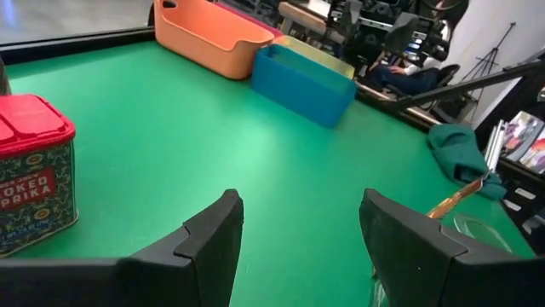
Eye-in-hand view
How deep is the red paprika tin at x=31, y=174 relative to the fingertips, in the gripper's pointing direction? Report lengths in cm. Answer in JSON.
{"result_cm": 4}
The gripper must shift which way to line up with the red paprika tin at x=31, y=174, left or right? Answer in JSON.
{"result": "left"}
